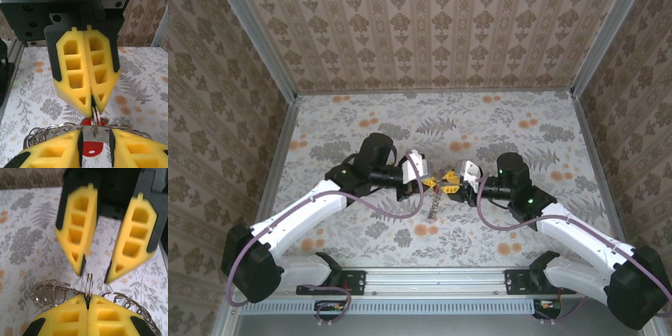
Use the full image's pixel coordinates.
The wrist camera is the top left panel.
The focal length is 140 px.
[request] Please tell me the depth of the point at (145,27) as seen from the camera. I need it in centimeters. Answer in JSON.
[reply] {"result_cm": 73.1}
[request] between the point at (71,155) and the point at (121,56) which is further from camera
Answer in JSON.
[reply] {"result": "point at (121,56)"}
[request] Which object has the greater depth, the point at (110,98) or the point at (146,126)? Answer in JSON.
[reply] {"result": "point at (110,98)"}
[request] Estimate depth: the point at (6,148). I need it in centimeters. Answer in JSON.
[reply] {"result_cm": 29.3}
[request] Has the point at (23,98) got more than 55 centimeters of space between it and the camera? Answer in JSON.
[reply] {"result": false}
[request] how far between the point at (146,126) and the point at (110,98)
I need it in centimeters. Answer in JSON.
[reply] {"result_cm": 12.6}
